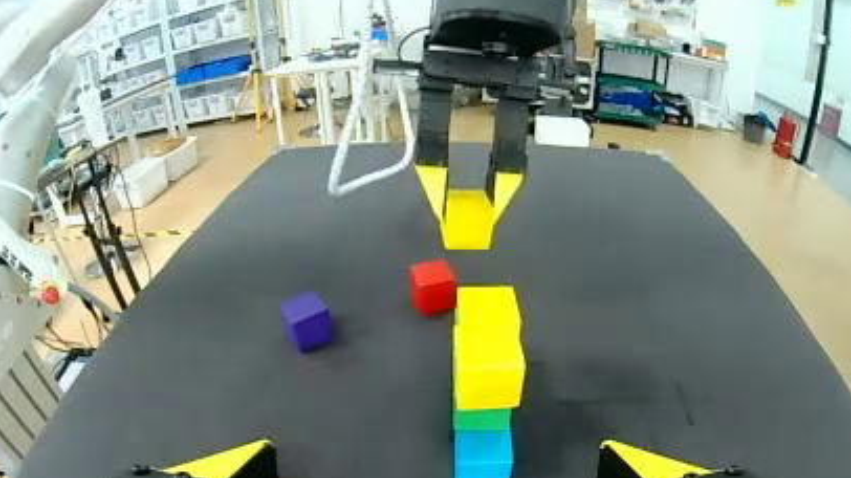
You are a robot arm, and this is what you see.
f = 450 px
Query: Which way, right or left in the image, would the purple cube at 307,317 be shoved if the yellow cube at 489,355 were pushed straight into it?
Result: Left
Query: If the aim is to nudge the purple cube at 307,317 so it ends up further from the yellow cube at 489,355, should the gripper contact the purple cube at 307,317 on its right or left side from the camera's perspective?
Result: Right
